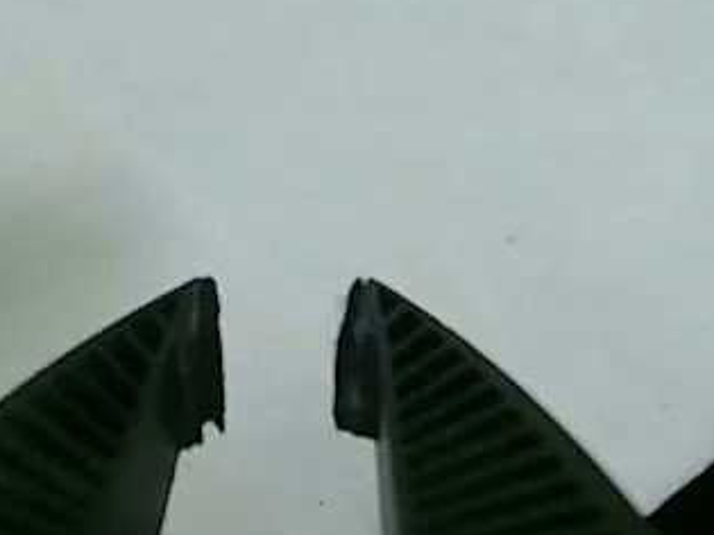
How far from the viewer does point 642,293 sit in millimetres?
209

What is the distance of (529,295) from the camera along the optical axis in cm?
20.5

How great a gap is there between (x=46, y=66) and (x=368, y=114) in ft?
0.190

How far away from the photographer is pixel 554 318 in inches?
8.19

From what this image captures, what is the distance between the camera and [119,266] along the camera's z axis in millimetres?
190

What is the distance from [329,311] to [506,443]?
3.84 inches

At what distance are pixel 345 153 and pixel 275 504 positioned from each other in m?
0.076

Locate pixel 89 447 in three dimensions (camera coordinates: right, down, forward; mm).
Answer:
(-26, 18, 102)

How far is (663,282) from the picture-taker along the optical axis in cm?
20.8

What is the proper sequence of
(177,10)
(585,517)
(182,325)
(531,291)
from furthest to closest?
(531,291) > (177,10) > (182,325) > (585,517)

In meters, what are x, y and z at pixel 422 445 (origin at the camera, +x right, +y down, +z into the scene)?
(0.006, 0.017, 0.104)

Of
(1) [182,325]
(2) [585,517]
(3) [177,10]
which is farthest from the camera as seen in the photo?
(3) [177,10]

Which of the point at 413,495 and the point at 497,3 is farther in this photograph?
the point at 497,3

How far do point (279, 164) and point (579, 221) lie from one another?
2.27 inches

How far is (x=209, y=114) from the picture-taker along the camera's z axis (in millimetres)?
180

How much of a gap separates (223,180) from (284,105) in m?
0.018

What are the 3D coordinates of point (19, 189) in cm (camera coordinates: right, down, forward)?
(-6.1, -1.4, 18.1)

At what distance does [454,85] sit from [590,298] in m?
0.052

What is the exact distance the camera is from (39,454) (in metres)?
0.099

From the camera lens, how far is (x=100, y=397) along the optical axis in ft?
0.354

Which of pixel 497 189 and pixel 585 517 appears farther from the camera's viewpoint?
pixel 497 189

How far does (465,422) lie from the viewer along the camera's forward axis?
0.351ft

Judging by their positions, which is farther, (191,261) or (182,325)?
(191,261)
